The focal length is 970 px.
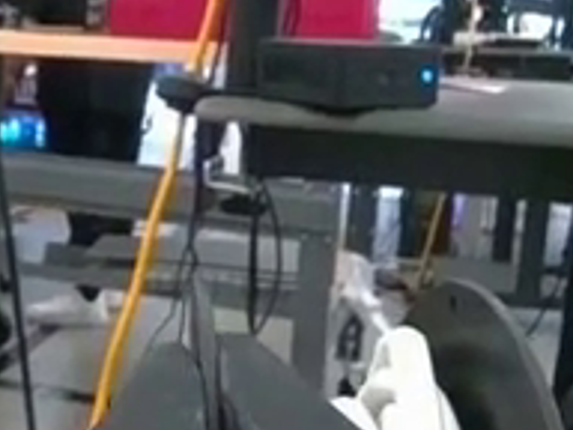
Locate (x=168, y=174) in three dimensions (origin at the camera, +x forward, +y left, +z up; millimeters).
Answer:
(932, 117, 39)

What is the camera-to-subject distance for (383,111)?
0.815 meters

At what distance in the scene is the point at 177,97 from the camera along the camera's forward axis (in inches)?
35.30

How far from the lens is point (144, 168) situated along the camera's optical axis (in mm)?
2108

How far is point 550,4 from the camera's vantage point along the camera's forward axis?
128.8 cm

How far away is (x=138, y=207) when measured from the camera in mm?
2074

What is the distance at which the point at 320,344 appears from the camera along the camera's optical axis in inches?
83.55

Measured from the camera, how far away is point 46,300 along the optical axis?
304.9cm

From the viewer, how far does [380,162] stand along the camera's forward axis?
2.660 ft

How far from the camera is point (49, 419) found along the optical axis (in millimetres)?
2385

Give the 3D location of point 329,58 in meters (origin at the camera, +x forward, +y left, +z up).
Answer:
(0.808, -0.031, 0.128)

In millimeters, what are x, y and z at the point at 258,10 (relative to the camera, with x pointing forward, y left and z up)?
(879, 29, 184)
